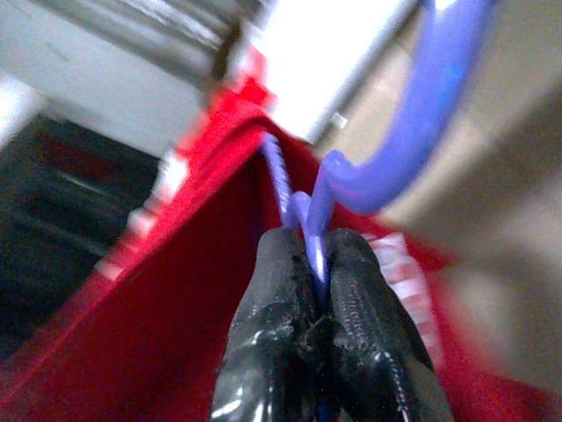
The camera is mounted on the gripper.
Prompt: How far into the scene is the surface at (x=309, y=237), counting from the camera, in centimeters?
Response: The depth is 7.9 cm.

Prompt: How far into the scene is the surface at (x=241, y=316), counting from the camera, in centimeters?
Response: The depth is 6.2 cm.

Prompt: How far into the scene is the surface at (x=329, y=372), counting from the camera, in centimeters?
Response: The depth is 6.2 cm.

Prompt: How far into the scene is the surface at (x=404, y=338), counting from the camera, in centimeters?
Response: The depth is 5.9 cm.

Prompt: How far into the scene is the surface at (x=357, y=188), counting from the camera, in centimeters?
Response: The depth is 5.8 cm.

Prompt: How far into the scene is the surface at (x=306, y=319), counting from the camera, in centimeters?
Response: The depth is 6.2 cm.

